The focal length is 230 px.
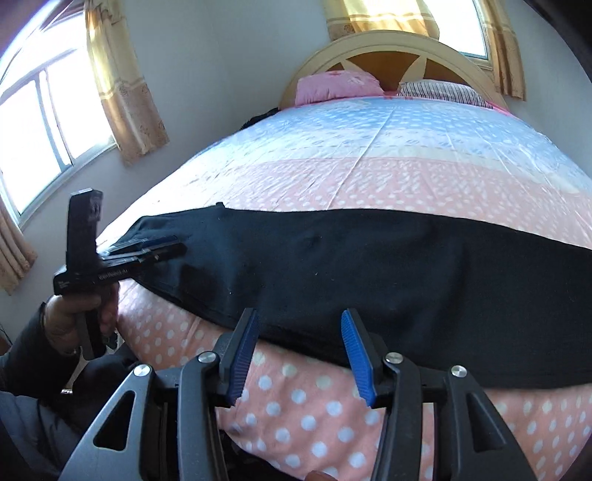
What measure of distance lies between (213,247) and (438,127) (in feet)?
2.123

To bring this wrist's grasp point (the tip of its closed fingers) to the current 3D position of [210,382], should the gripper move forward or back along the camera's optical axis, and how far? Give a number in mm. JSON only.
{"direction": "back", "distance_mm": 64}

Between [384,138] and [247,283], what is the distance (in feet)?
1.520

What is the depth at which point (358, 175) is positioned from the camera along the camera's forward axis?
0.333 meters

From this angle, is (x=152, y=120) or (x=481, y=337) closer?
(x=481, y=337)

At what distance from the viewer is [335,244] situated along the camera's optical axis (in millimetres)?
205

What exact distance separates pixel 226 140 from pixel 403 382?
3.748ft

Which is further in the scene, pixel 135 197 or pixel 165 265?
pixel 135 197

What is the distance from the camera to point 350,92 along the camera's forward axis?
3.641 feet

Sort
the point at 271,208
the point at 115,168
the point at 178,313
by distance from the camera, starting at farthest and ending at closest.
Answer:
the point at 115,168
the point at 271,208
the point at 178,313

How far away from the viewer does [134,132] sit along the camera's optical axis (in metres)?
1.004

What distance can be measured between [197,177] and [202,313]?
0.512 m

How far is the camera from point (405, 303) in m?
0.143

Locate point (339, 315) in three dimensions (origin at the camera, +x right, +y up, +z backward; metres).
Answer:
(0.028, -0.042, -0.153)

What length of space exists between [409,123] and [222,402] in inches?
29.21

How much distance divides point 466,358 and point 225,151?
854 millimetres

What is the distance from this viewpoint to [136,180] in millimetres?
1222

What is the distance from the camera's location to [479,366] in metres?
0.096

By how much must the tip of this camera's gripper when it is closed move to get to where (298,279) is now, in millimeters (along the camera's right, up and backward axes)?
(-1, 16, -59)

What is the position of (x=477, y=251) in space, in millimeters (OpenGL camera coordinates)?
(150, 3, -148)

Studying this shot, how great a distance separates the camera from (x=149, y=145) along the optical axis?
43.85 inches

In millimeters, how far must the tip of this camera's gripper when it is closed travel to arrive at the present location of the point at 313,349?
32

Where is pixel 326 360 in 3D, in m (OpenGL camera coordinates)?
(0.018, -0.071, -0.140)

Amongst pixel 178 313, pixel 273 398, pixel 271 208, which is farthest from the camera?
pixel 271 208

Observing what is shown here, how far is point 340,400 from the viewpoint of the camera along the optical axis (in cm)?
12.0

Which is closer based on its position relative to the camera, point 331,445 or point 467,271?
point 331,445

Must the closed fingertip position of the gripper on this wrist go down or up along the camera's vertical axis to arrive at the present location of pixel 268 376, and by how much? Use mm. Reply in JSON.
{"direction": "down", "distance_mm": 49}
